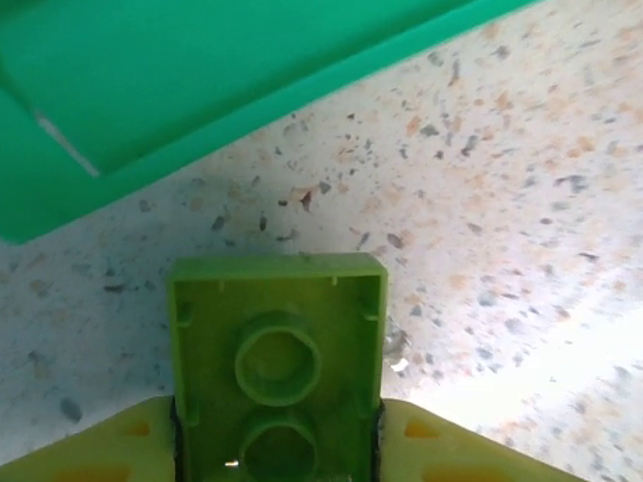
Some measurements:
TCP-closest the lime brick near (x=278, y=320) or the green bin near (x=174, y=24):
The lime brick
